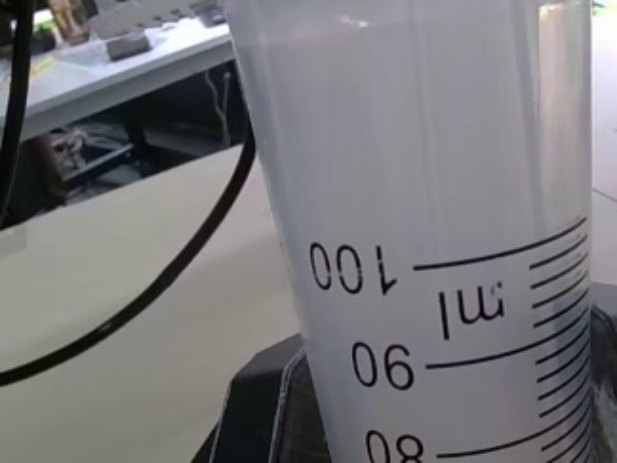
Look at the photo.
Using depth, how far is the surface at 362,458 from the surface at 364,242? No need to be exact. A string stretched from the surface at 362,458 to the surface at 364,242 would measure 24 millimeters.
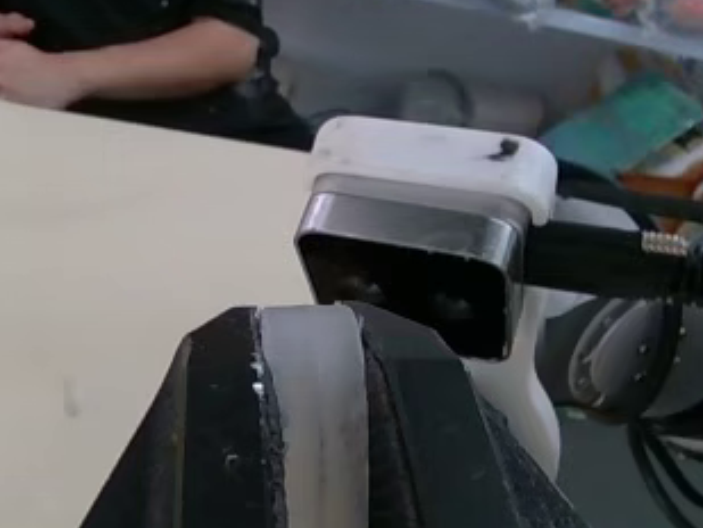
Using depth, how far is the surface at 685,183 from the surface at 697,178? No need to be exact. A string stretched from the surface at 685,183 to the surface at 697,178 would measure 21 millimeters.
